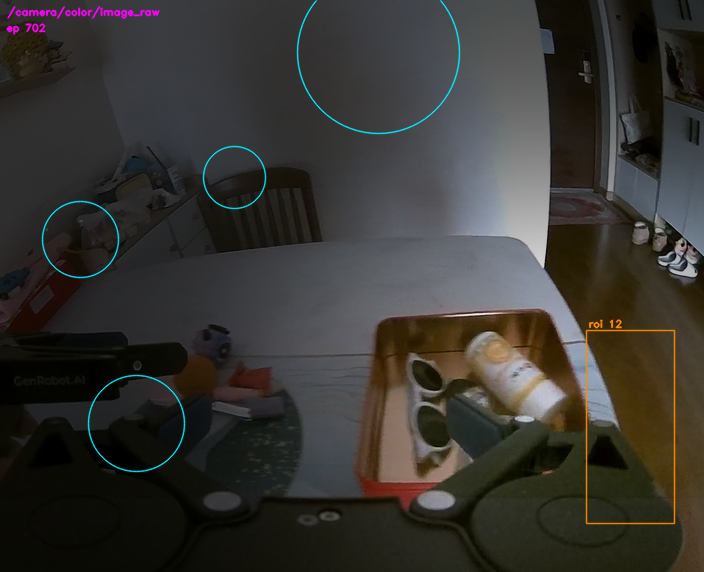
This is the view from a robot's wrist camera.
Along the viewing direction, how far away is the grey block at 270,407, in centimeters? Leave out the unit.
34.8
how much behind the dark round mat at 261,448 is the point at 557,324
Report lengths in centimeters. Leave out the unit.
7.3
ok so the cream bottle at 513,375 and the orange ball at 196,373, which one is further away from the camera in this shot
orange ball
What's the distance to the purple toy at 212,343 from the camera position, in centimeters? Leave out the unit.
40.6
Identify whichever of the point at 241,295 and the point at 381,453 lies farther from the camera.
point at 241,295
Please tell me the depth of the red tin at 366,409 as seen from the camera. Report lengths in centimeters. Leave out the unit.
27.2
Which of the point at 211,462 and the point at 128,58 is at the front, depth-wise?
point at 211,462
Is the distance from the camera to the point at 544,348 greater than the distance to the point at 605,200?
No
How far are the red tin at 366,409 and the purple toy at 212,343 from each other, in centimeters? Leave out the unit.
22.5
